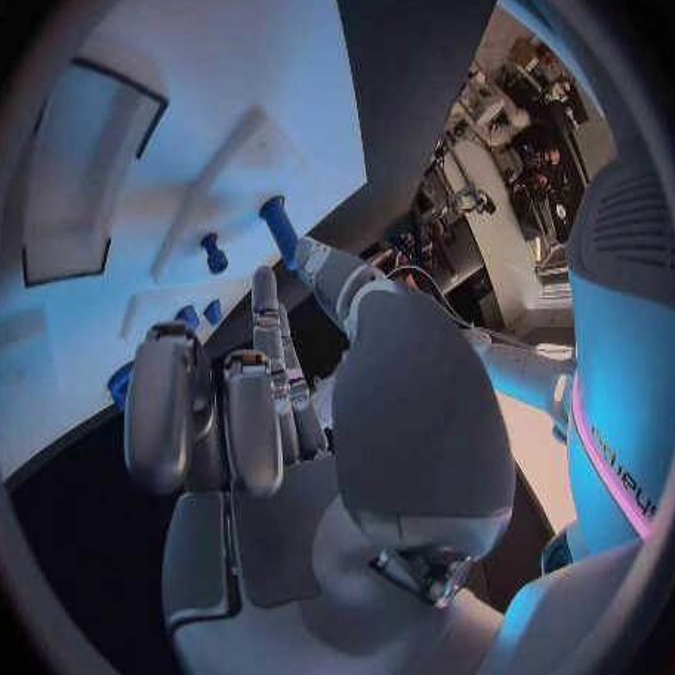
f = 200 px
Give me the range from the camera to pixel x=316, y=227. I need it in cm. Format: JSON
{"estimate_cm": 24.0}
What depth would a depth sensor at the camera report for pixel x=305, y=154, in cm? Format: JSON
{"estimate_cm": 11.5}
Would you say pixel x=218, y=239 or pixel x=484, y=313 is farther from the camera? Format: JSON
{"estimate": "pixel x=484, y=313"}
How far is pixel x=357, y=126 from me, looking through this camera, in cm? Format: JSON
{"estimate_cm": 11.8}
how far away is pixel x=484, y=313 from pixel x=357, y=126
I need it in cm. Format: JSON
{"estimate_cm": 294.5}
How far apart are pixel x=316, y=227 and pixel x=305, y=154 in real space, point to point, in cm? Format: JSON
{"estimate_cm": 12.6}
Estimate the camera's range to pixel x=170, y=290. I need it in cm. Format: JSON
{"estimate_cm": 12.3}
